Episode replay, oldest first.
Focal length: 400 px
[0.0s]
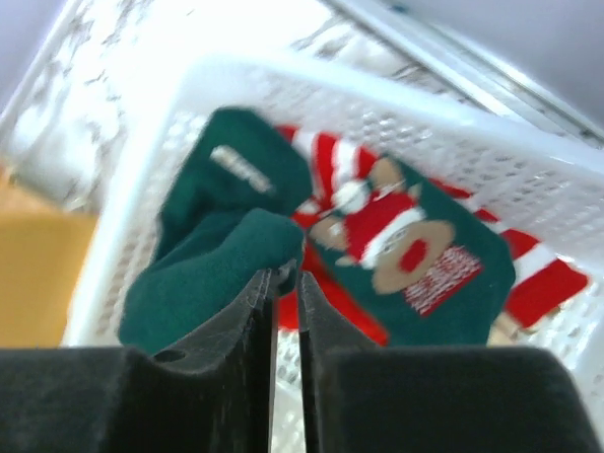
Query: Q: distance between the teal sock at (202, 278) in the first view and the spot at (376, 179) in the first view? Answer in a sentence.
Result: The distance of the teal sock at (202, 278) in the first view from the spot at (376, 179) in the first view is about 133 millimeters.
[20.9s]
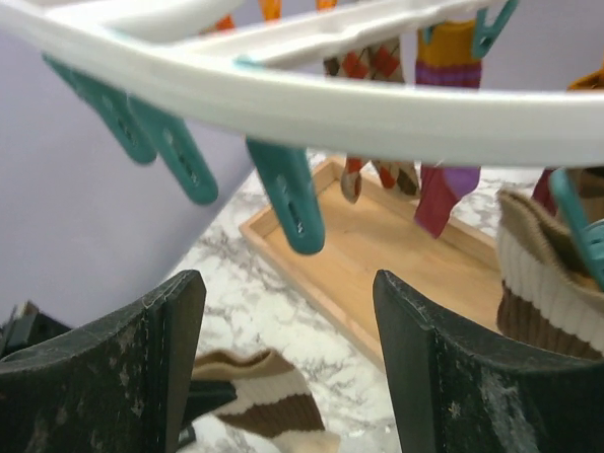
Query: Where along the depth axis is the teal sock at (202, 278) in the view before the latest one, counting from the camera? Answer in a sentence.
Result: The z-distance from the camera to the teal sock at (202, 278) in the view before the latest one is 154 millimeters.
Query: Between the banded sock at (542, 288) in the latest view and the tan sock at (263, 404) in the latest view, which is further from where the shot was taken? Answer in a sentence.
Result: Of the tan sock at (263, 404) in the latest view and the banded sock at (542, 288) in the latest view, the more distant from the viewpoint is the tan sock.
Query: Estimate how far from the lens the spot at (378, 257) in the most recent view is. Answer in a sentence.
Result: The camera sees the spot at (378, 257) in the most recent view at a depth of 650 millimeters.
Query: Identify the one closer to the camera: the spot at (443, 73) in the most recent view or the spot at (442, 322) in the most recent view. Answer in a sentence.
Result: The nearer to the camera, of the spot at (443, 73) in the most recent view and the spot at (442, 322) in the most recent view, is the spot at (442, 322) in the most recent view.
